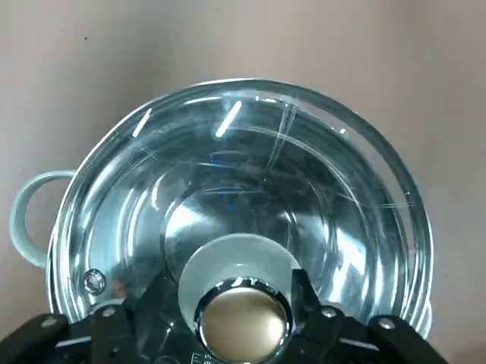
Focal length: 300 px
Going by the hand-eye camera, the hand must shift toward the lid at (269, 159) up.
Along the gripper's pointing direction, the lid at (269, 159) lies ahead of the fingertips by 0.057 m.
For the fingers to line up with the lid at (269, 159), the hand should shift 0.024 m right.
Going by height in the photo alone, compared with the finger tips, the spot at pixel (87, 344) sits lower.
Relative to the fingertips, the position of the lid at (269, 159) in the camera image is higher.
